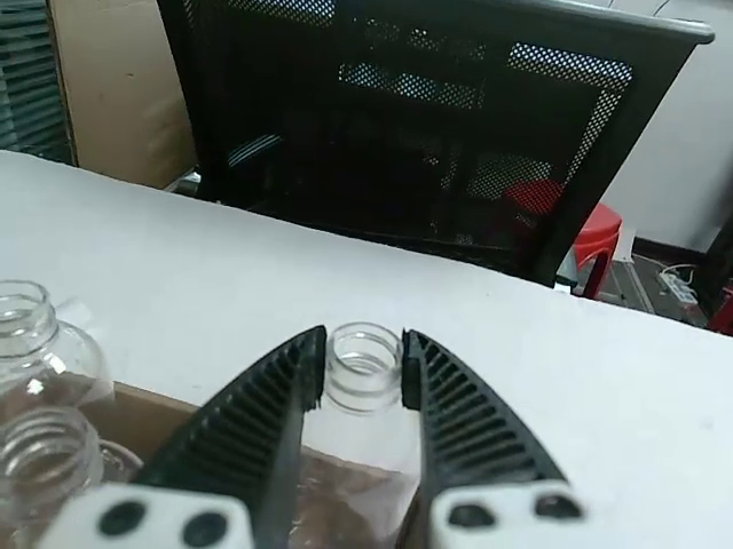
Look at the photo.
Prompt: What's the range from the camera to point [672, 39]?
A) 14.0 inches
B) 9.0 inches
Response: A

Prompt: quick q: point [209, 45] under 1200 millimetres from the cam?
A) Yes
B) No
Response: A

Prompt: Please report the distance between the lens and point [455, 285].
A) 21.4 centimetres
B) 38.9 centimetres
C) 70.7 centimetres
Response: B

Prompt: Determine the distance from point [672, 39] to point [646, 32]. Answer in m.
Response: 0.020 metres.

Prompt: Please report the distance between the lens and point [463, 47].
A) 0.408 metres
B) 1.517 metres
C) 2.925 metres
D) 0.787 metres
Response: A

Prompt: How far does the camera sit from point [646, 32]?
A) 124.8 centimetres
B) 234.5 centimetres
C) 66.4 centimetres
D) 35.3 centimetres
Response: D

